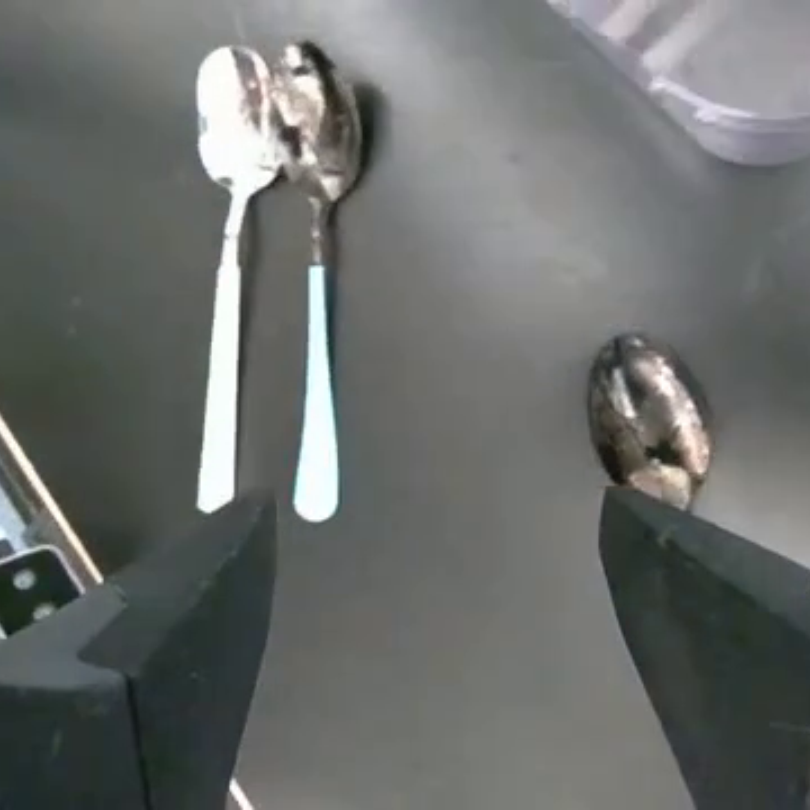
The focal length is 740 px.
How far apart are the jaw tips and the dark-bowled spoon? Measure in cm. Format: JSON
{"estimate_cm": 13.8}
